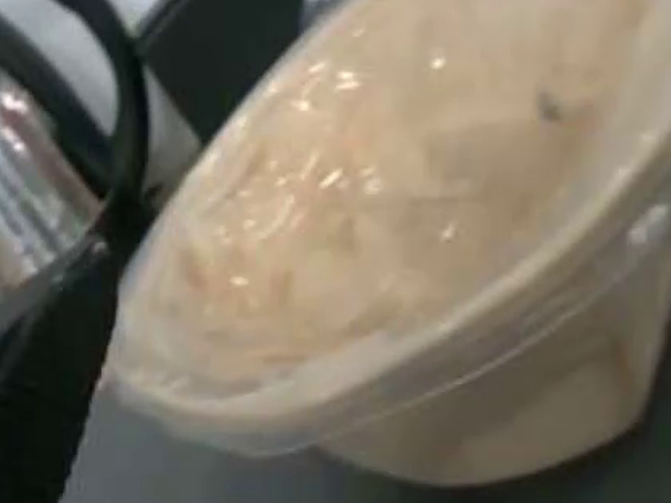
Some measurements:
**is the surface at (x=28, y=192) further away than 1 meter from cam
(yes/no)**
No

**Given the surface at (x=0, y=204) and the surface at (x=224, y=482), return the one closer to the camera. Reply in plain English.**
In this photo, of the surface at (x=0, y=204) and the surface at (x=224, y=482), the one closer to the camera is the surface at (x=224, y=482).

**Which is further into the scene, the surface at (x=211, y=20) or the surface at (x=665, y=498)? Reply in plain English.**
Depth comparison of the surface at (x=211, y=20) and the surface at (x=665, y=498): the farther is the surface at (x=211, y=20).

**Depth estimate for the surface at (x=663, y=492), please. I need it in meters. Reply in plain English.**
In this image, the depth of the surface at (x=663, y=492) is roughly 0.180 meters.

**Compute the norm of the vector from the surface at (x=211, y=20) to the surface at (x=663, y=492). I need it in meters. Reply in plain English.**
Measured point to point, the surface at (x=211, y=20) and the surface at (x=663, y=492) are 0.478 meters apart.

